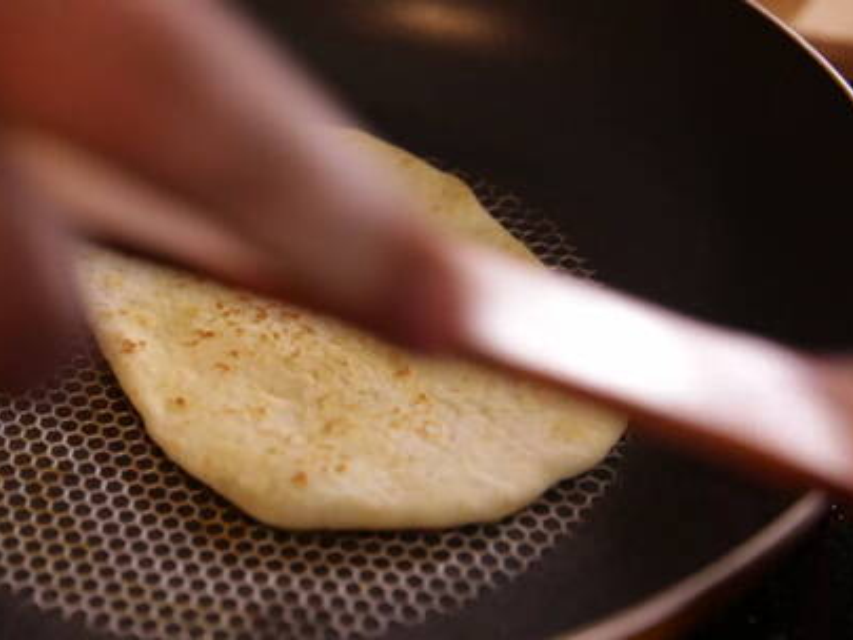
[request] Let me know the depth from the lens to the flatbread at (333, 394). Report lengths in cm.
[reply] 45.9 cm.
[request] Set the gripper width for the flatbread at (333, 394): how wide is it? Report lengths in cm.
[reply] 12.0 cm.
